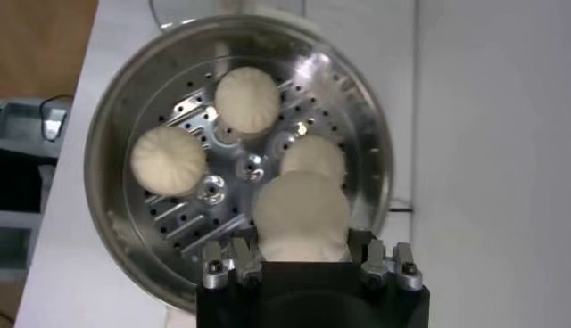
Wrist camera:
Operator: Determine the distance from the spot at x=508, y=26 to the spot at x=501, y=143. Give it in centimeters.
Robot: ~15.8 cm
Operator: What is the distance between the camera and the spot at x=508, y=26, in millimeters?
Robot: ~385 mm
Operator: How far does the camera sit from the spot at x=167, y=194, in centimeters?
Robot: ~30.8 cm
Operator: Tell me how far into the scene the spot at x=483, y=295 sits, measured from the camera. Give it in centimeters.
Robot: ~36.7 cm
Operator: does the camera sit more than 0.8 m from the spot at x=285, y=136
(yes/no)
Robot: no
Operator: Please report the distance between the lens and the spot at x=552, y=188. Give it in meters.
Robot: ~0.302 m
